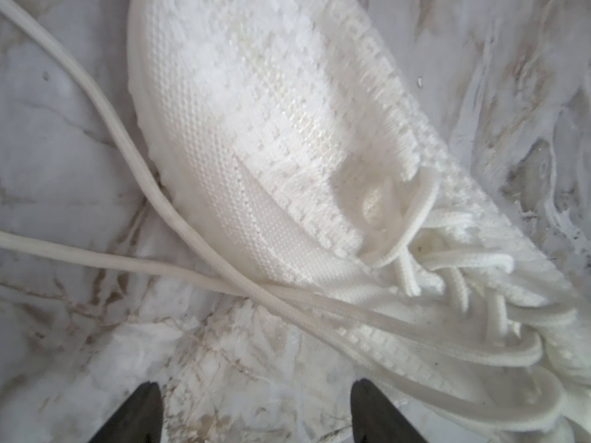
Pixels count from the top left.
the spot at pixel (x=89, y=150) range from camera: 9.3cm.
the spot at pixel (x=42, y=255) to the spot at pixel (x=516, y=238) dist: 16.4cm.
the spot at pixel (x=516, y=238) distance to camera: 10.9cm.
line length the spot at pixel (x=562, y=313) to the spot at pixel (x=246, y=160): 12.1cm.
